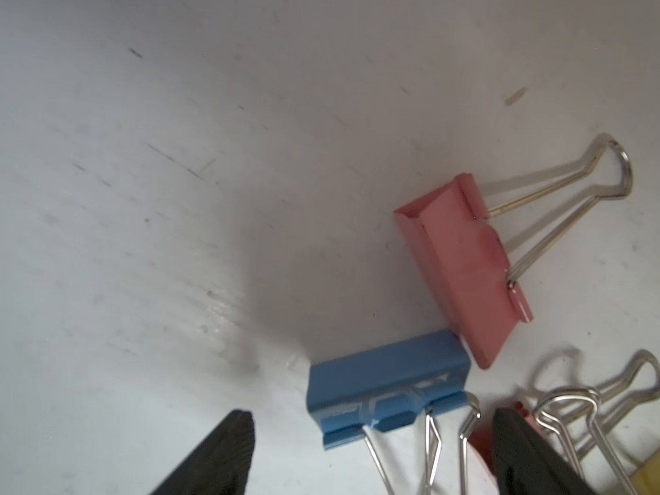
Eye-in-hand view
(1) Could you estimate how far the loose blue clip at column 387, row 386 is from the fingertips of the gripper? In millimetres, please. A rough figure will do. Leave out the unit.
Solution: 11
